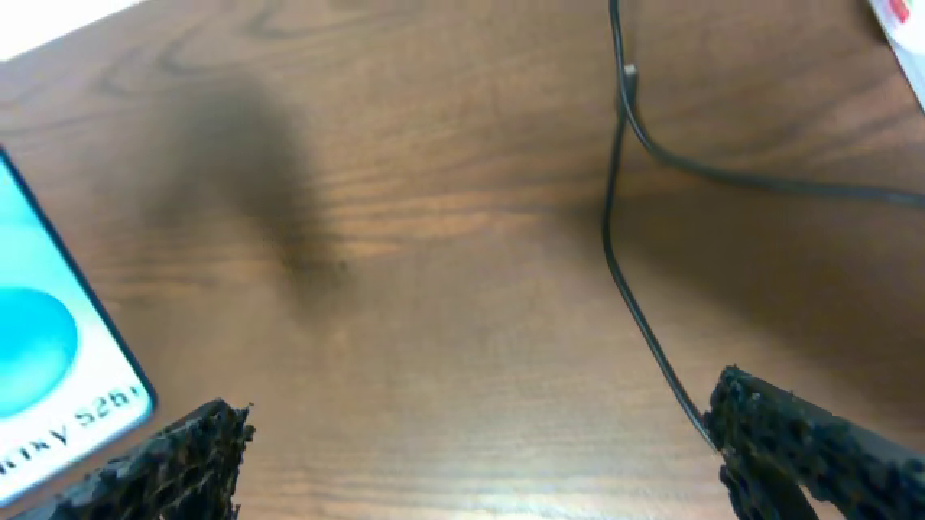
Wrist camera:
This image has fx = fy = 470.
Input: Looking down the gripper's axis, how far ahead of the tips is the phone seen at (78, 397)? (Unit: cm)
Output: 8.6 cm.
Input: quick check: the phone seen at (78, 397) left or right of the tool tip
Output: Left.
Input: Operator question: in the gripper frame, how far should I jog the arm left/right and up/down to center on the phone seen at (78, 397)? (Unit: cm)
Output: Left: 16.6 cm / down: 6.9 cm.
